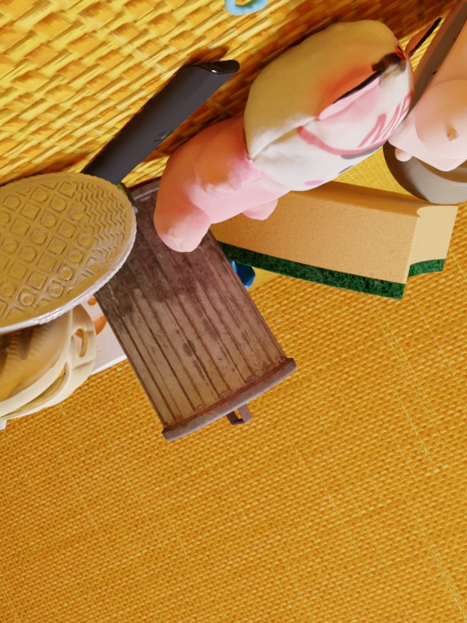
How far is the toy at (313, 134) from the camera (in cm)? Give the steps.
Opposite edges: (154, 210), (440, 20)
True size ≈ 23.4 cm
Apparent size = √((440 - 154)² + (210 - 20)²) = 343 px
Focal length ≈ 790 px
Distance = focal length · true size / apparent size = 790 · 23.4 / 343 = 53.9 cm
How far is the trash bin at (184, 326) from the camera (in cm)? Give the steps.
Opposite edges: (130, 190), (263, 394)
True size ≈ 21.3 cm
Apparent size = √((263 - 130)² + (394 - 190)²) = 244 px
Distance = focal length · true size / apparent size = 790 · 21.3 / 244 = 69.0 cm
